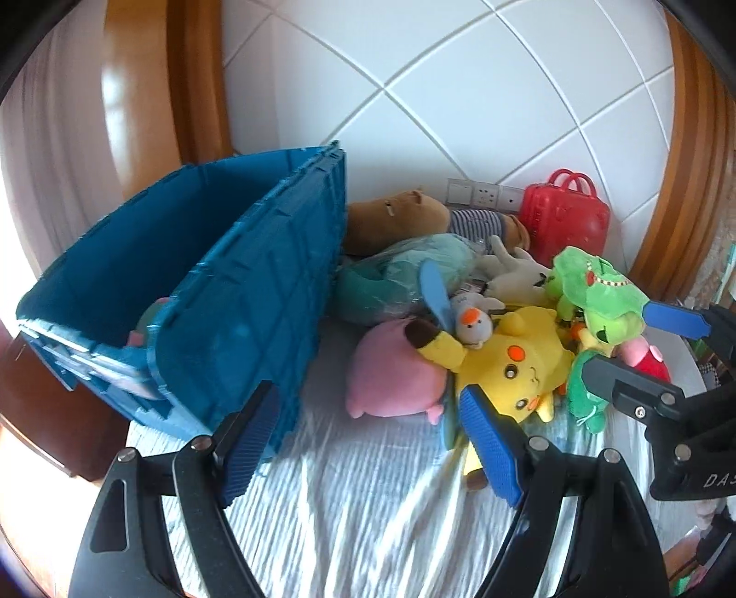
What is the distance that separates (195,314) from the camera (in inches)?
5.84

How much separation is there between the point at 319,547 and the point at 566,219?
873 mm

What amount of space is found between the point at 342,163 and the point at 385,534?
62.5 cm

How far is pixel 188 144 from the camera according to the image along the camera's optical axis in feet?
1.892

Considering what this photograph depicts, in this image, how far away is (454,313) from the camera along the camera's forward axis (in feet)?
1.255

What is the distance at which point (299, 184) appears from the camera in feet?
1.042

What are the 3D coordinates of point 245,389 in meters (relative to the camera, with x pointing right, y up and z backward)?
(-0.096, -0.062, -0.204)

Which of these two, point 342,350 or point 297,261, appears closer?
point 297,261

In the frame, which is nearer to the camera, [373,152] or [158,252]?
[158,252]

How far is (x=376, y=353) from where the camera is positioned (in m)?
0.373

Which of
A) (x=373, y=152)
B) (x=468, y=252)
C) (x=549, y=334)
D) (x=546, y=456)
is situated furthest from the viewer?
(x=373, y=152)

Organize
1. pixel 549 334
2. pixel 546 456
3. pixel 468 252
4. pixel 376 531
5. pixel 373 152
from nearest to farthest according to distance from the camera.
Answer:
pixel 546 456 < pixel 376 531 < pixel 549 334 < pixel 468 252 < pixel 373 152

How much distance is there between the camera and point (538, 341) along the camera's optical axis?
0.358m

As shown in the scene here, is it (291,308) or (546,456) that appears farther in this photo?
(291,308)

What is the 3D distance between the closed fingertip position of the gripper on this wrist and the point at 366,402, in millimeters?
255

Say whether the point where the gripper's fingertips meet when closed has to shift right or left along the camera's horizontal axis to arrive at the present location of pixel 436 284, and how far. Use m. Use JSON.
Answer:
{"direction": "right", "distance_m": 0.087}

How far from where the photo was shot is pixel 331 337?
528mm

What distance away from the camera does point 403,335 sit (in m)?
0.375

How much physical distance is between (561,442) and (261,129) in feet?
3.319

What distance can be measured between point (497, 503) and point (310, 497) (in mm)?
256

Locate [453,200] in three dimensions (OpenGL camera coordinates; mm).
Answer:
(254, 325, -766)

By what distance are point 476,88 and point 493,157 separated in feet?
0.697

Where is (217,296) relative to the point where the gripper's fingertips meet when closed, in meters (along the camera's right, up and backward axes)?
(-0.098, 0.045, -0.037)

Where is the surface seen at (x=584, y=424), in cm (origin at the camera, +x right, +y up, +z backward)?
(38.1, -19.9, -35.8)

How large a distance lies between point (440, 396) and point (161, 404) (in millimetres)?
331

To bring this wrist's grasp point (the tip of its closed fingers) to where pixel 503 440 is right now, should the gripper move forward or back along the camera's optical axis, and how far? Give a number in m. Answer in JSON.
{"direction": "back", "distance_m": 0.057}

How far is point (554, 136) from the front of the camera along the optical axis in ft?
1.909
